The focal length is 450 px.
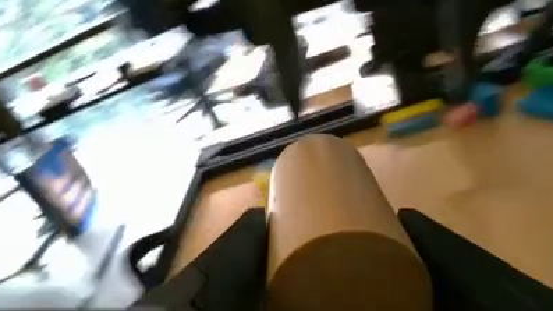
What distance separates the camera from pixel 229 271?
0.239 feet

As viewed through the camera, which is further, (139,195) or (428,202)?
(139,195)

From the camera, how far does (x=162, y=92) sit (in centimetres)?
301.3

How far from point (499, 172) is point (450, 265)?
45.8 centimetres

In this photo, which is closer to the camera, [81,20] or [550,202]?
[550,202]

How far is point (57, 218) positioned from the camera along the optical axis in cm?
275.7

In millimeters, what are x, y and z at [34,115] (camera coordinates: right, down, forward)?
(-1159, -194, 2152)

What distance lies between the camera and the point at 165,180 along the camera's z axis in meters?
2.923

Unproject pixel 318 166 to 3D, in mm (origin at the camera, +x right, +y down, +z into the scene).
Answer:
(9, 3, 102)

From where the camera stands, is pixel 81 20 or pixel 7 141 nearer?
pixel 7 141

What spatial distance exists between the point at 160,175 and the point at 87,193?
1.623 feet

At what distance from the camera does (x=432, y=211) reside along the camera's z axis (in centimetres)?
47.7

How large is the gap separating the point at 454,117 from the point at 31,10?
3582mm

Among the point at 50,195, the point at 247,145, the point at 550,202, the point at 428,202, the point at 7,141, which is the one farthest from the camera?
the point at 50,195

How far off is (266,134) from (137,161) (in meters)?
2.826

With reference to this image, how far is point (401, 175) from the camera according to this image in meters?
0.546

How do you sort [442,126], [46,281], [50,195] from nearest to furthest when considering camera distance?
[442,126], [46,281], [50,195]

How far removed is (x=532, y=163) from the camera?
47.0 cm

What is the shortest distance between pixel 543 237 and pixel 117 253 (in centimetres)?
235.4

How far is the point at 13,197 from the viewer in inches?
137.74

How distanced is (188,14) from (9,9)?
380.1 cm

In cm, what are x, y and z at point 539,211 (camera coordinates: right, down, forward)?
(24.8, 5.2, 41.9)

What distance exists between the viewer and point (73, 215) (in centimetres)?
278.8
